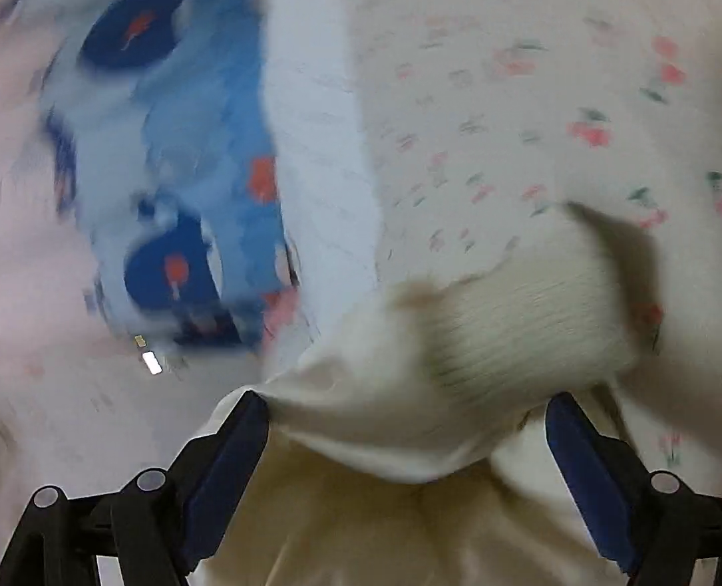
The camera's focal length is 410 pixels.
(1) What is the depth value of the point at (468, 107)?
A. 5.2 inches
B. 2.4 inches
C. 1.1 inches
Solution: A
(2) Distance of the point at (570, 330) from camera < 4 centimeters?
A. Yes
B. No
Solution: B
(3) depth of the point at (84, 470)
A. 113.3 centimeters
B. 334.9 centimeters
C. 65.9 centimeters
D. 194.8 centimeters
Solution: A
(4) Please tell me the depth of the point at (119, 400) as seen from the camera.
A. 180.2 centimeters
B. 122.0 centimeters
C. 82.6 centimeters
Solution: B
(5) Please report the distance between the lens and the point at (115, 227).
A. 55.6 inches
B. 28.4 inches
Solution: B
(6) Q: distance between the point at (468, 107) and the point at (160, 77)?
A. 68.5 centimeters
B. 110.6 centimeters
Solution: A
